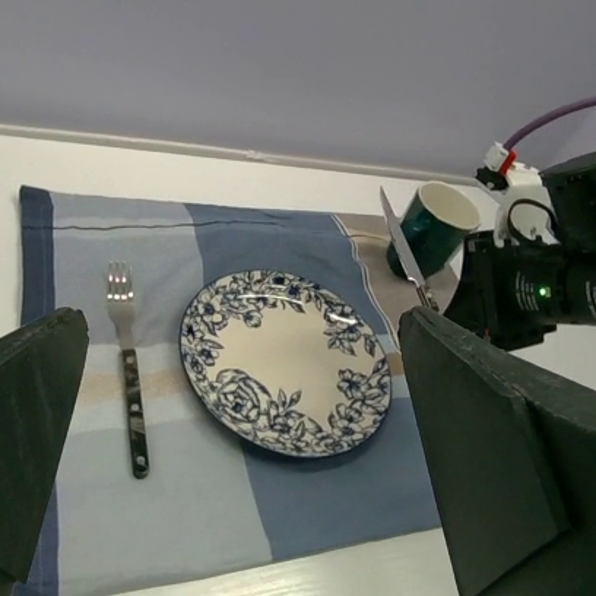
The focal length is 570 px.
Which lies at a shorter distance from the camera: the fork at pixel (120, 295) or the cloth at pixel (221, 504)?
A. the fork
B. the cloth
=> B
Edge to edge, how wide is the blue-flowered plate at pixel (285, 363)?
A. 213 millimeters
B. 129 millimeters
=> A
Estimate the distance from the camera to the blue-flowered plate at pixel (285, 363).
A. 169 millimeters
B. 561 millimeters
C. 92 millimeters
D. 307 millimeters
=> B
What distance separates the blue-flowered plate at pixel (285, 363) from the cloth at pixel (221, 504)?
A. 155 millimeters
B. 258 millimeters
=> A
